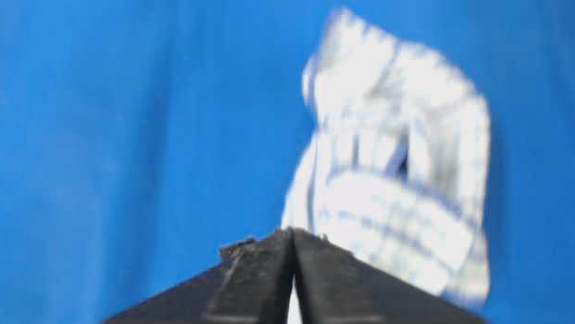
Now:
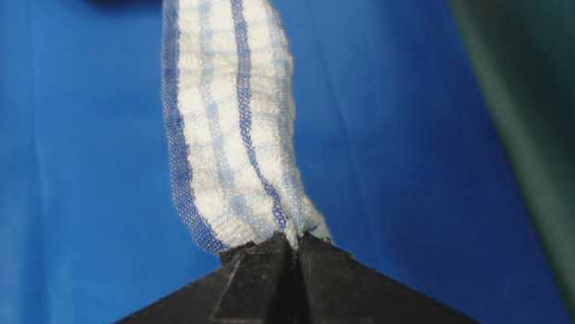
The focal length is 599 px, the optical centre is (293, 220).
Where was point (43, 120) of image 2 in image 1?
out of view
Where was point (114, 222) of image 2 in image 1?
[265, 61]
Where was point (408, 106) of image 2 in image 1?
out of view
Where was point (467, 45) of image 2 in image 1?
out of view
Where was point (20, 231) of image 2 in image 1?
[157, 57]
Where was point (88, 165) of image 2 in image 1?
[243, 1]
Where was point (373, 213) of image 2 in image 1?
out of view
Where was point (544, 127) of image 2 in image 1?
out of view
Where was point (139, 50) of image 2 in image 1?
out of view
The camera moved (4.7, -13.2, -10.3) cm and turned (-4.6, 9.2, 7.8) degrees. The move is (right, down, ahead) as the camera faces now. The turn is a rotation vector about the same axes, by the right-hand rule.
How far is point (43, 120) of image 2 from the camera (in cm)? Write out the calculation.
In image 1: out of view, so can't triangulate
Depth: about 51.9 cm
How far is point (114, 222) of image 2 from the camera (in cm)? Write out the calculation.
In image 1: (265, 61)
Lens distortion: small
Without the rotation = (265, 61) rotated by (4.6, -9.2, -7.8) degrees = (139, 16)
Parallax in y = 16 - 222 = -206 px
Pixels from centre = 16 - 220 = -204 px
Depth = (focal length * move down - pixels from centre * move ahead) / parallax = (599 * (-13.2) - (-204) * (-10.3)) / (-206) = (-7906.8 - 2101.2) / (-206) = -10008 / (-206) = 48.6 cm
